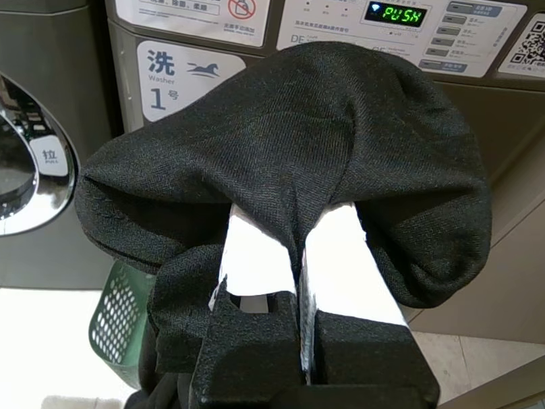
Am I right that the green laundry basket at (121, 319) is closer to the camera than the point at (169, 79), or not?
No.
